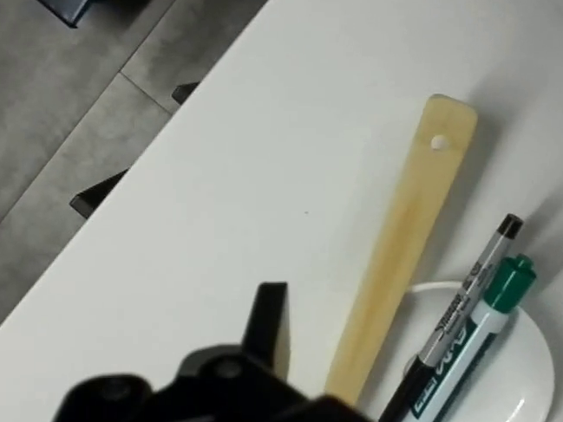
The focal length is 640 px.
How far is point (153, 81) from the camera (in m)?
1.17
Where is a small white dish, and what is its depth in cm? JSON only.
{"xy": [534, 378], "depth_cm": 35.0}
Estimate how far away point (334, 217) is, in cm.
33.2
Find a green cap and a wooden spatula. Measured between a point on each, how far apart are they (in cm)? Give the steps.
Green cap: at (511, 286), depth ≈ 31.6 cm
Wooden spatula: at (400, 236), depth ≈ 30.3 cm
Difference in the image plane ≈ 6.2 cm
Depth difference = 31.6 − 30.3 = 1.3 cm
Total distance = √(difference in the image plane² + depth difference²) = √(6.2² + 1.3²) = 6.3 cm
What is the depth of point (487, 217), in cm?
33.3
